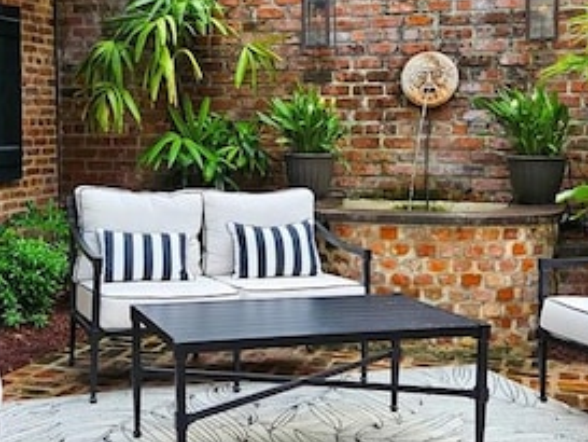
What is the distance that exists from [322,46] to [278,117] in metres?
0.67

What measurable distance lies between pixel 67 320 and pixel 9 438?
2.07 m

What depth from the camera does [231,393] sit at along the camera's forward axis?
4.48 metres

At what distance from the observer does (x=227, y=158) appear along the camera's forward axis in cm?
639

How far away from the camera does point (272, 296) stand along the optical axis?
4456 millimetres

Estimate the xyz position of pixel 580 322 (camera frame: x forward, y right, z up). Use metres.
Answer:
(4.24, 1.32, -0.46)

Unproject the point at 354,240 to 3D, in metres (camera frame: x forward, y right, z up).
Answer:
(5.66, 0.37, -0.11)

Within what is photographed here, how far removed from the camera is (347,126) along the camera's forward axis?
21.6 ft

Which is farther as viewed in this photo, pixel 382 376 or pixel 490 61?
pixel 490 61

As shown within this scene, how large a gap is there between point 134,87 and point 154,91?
0.53 m

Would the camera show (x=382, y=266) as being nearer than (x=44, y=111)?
Yes

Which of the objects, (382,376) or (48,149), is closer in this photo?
(382,376)

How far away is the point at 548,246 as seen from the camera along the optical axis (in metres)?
5.69

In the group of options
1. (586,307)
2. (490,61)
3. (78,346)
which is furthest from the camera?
(490,61)

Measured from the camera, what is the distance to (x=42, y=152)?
6966 millimetres

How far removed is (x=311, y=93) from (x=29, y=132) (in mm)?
2235

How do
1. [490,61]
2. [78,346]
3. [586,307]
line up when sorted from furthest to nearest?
[490,61] > [78,346] > [586,307]

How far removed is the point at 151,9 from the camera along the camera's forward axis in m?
6.50

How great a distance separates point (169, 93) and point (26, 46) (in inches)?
47.5

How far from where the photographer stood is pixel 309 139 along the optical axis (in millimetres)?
6258

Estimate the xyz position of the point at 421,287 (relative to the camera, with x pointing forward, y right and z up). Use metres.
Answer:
(5.56, 0.78, -0.40)

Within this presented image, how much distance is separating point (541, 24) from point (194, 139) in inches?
101

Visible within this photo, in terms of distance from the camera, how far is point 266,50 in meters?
6.64
